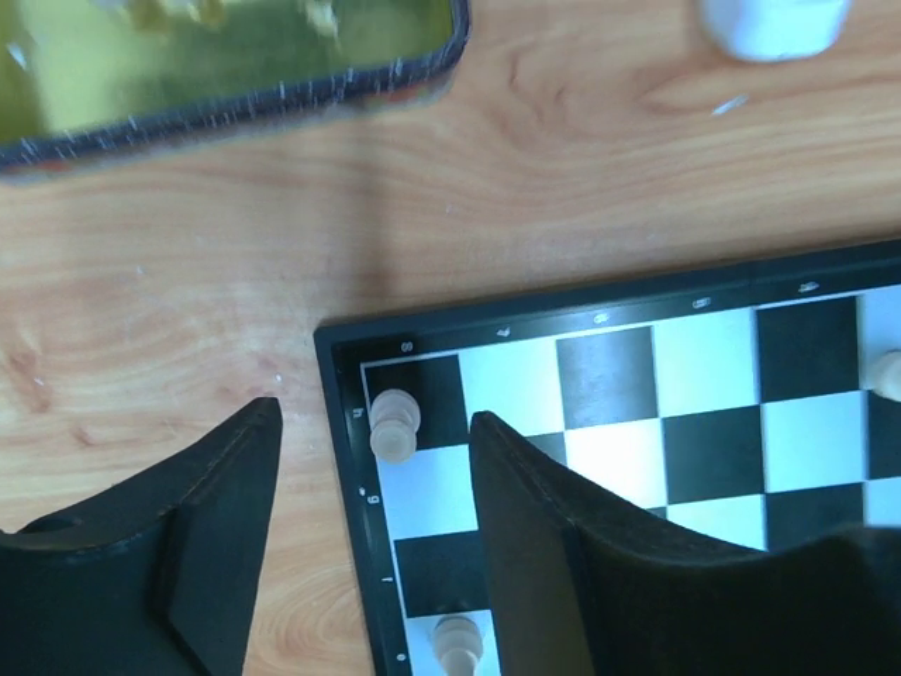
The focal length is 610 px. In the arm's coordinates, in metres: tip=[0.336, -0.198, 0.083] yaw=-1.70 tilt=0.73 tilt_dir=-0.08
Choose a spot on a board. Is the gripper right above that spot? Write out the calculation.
Board: pixel (677, 380)
Going straight down, the gripper lands at: (383, 376)
Offset right in the picture ≈ 0.097 m
Offset up in the picture ≈ 0.001 m
Picture right, in the arm's axes = (cos(yaw), sin(yaw)) = (cos(-1.70), sin(-1.70)) = (-0.129, -0.992)
Picture up, in the arm's axes = (-sin(yaw), cos(yaw)) = (0.992, -0.129)
Move = offset right × picture right + offset up × picture up = 0.097 × (-0.129, -0.992) + 0.001 × (0.992, -0.129) = (-0.012, -0.096) m
Target = tip + move = (0.336, -0.198) + (-0.012, -0.096) = (0.324, -0.294) m
Distance to move = √((-0.012)² + (-0.096)²) = 0.097 m
Lined up (within 0.02 m)? 0.097 ≥ 0.02, so no
